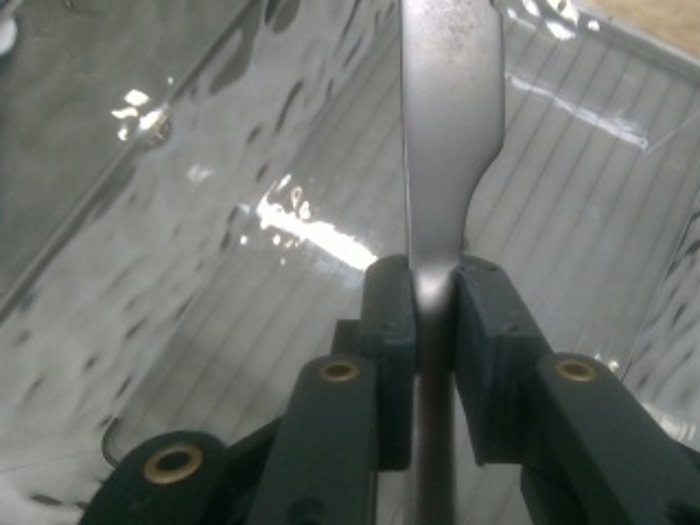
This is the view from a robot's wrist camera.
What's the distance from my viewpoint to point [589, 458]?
I'd estimate 4.9 centimetres.
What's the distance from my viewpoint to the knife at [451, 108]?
I'd estimate 9.6 centimetres.
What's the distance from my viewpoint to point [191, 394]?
I'd estimate 17.2 centimetres.
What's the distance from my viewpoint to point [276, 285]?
I'd estimate 18.0 centimetres.
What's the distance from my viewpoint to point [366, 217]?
I'd estimate 18.5 centimetres.
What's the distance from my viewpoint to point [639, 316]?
I'd estimate 17.0 centimetres.
